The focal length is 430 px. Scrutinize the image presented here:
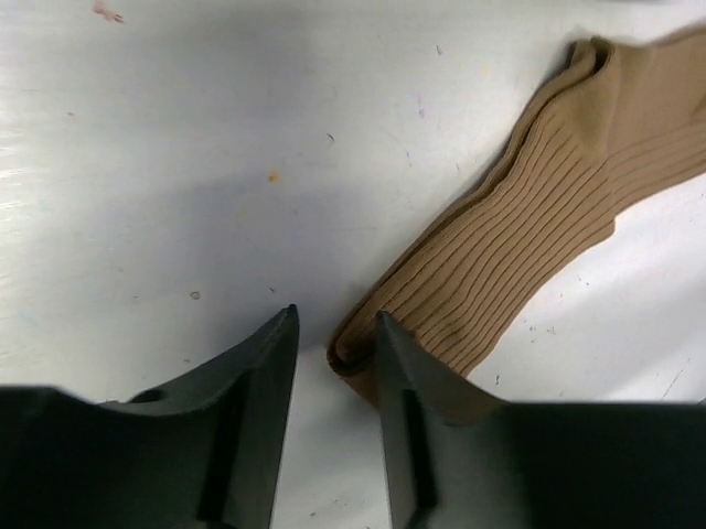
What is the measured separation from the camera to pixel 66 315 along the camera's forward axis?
0.12 metres

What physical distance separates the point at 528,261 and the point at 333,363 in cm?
10.3

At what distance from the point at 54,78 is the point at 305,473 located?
0.17 metres

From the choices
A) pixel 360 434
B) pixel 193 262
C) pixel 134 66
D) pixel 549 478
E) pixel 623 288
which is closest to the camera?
pixel 549 478

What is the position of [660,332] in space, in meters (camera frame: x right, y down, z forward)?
(0.234, 0.049, 0.323)

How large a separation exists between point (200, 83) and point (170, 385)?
77 millimetres

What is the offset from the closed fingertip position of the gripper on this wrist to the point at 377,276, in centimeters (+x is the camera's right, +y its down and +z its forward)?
(1.6, -1.4, 1.6)

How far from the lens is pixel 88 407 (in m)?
0.04

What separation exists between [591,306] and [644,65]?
133 millimetres

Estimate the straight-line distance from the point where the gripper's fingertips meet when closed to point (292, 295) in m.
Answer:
0.02

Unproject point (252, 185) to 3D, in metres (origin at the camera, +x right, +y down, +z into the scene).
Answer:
(-0.030, -0.024, 0.129)

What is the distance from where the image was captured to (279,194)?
0.13 meters

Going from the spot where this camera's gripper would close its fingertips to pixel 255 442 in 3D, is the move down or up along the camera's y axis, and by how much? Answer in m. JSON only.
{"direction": "down", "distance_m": 0.021}

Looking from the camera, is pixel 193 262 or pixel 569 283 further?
pixel 569 283

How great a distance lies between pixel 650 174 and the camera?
230 millimetres

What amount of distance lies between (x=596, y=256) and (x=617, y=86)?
9.7 cm

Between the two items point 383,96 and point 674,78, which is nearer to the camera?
point 383,96

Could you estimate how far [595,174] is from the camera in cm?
19.7

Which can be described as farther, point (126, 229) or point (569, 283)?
point (569, 283)

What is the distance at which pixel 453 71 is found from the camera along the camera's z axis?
0.491ft

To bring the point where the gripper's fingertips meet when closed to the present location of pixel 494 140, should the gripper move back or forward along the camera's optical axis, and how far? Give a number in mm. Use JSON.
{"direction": "forward", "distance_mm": 22}

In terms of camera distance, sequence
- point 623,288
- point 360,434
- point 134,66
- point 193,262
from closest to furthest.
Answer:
1. point 134,66
2. point 193,262
3. point 360,434
4. point 623,288

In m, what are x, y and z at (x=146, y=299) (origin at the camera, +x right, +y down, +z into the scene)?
(-0.060, 0.009, 0.125)

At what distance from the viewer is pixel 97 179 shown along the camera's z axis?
4.24 inches

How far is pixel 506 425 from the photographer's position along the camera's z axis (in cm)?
3.4

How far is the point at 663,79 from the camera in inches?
8.10
